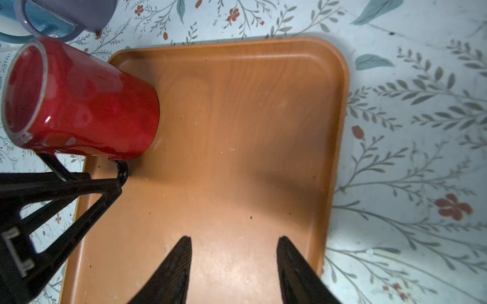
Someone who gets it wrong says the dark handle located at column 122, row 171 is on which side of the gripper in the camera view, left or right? right
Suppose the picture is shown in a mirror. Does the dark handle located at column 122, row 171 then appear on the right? yes
